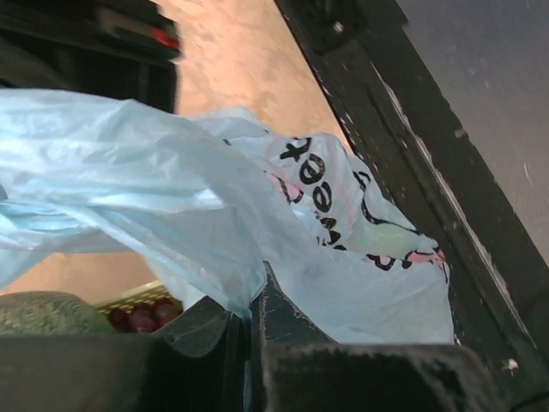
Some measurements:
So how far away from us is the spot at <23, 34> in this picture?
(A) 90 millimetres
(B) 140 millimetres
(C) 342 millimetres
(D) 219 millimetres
B

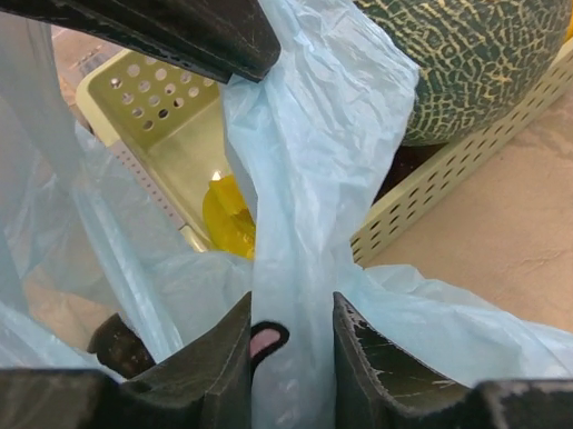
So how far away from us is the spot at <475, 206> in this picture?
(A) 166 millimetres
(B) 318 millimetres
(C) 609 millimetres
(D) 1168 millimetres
B

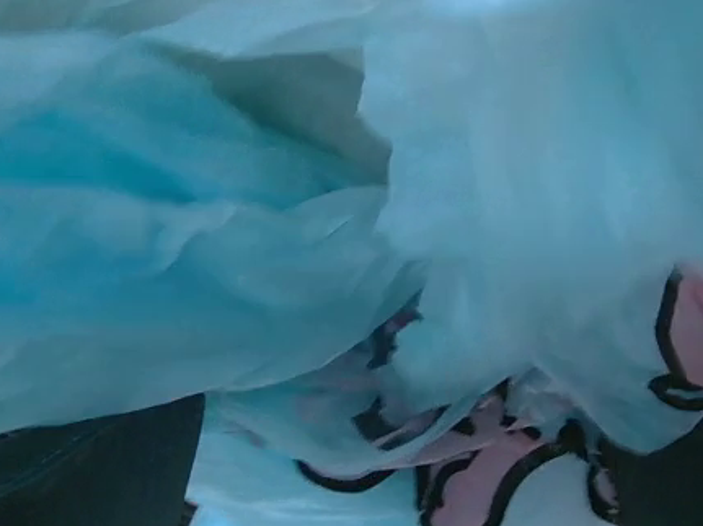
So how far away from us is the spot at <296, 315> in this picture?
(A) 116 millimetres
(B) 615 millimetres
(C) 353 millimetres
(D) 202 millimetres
A

